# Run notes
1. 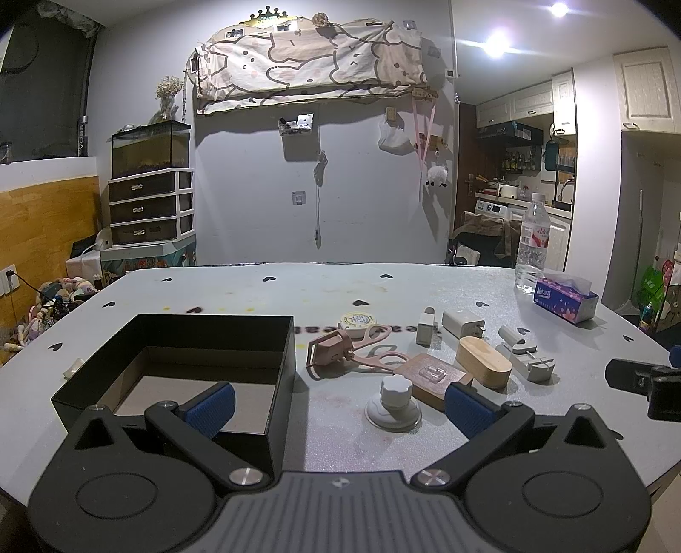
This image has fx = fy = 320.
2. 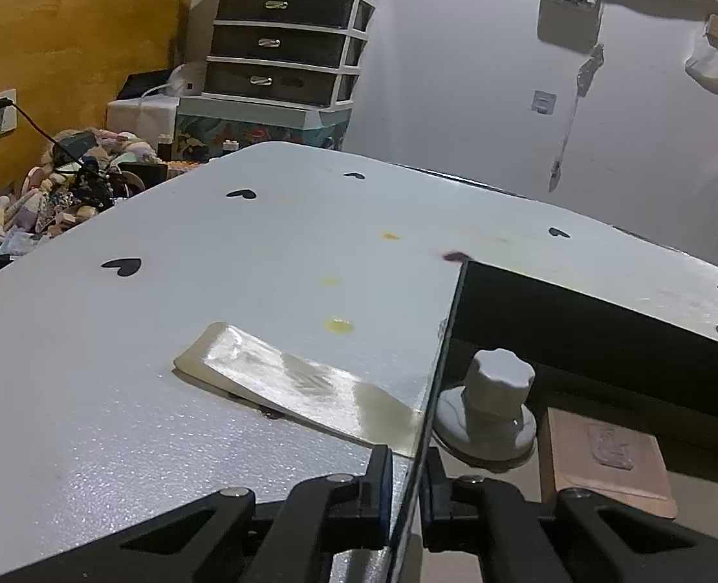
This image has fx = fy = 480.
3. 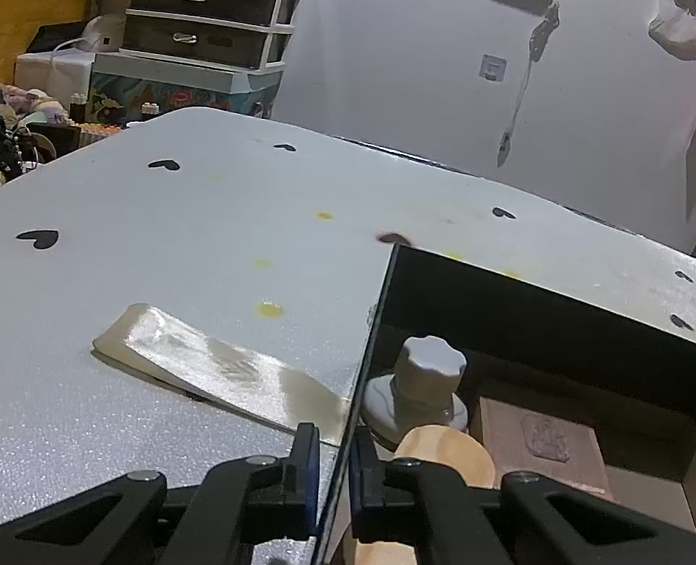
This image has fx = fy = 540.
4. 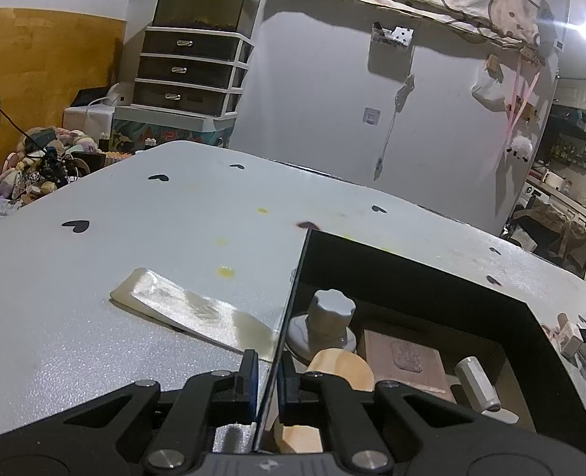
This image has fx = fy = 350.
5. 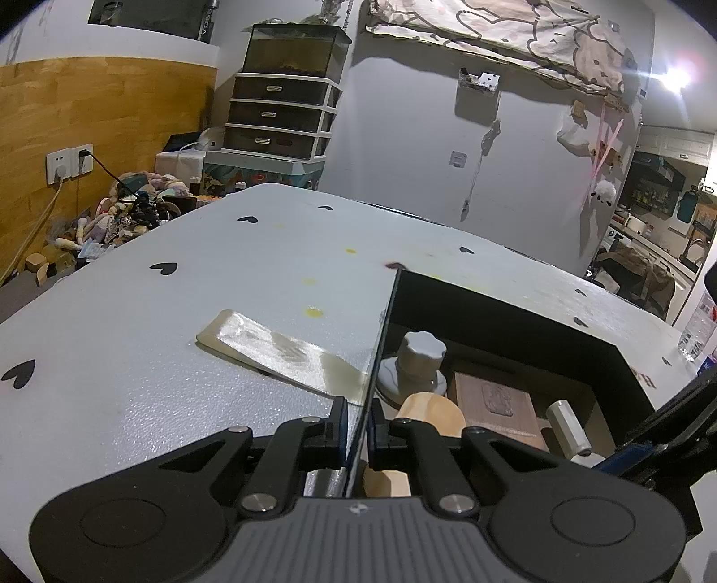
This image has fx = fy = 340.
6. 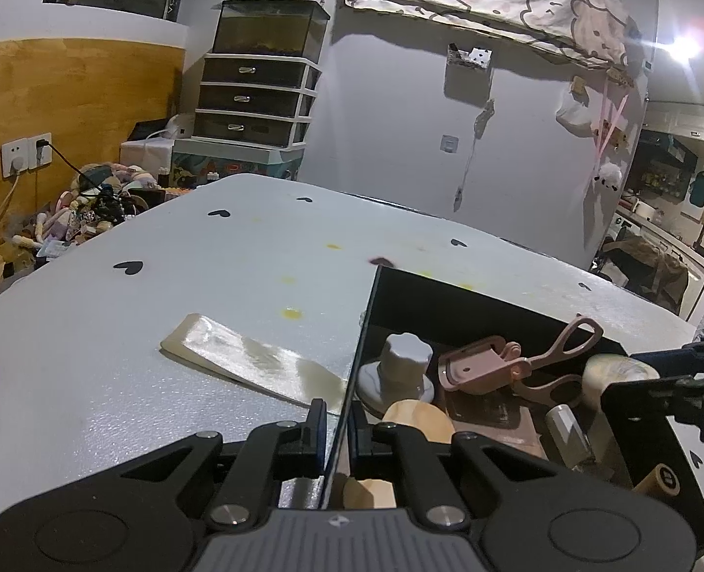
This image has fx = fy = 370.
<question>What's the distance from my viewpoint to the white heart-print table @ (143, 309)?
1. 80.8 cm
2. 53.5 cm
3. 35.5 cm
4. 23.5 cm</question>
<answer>4</answer>
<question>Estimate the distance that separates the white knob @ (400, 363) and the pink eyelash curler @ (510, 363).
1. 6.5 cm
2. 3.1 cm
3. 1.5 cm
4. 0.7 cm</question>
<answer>1</answer>
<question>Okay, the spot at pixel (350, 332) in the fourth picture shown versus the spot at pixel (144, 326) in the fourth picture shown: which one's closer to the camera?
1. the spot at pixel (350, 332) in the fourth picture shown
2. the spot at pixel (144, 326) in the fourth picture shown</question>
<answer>2</answer>
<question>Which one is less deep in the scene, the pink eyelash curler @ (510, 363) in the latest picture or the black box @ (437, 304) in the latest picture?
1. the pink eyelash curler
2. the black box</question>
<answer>1</answer>
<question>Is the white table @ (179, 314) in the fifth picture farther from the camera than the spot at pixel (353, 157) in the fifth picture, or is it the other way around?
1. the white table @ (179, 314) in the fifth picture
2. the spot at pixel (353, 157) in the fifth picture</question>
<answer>2</answer>
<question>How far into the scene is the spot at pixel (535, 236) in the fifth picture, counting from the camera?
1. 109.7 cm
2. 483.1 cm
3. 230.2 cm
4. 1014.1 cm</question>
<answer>1</answer>
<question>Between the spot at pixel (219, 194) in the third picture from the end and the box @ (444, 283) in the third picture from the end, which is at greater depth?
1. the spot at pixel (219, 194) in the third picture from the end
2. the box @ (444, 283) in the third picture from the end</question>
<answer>1</answer>
